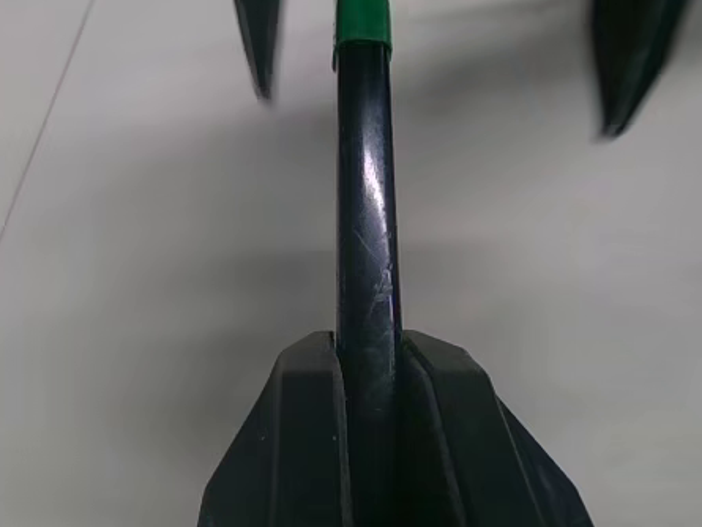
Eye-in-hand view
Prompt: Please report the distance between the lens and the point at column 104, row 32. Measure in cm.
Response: 34.2 cm.

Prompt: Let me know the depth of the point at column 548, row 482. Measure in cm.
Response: 6.5 cm.

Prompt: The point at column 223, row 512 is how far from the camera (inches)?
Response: 2.4 in.

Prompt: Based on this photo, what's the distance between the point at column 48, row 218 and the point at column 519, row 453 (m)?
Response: 0.262 m.

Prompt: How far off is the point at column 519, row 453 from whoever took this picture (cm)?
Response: 6.7 cm.

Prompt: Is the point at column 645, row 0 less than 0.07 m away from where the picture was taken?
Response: Nope.

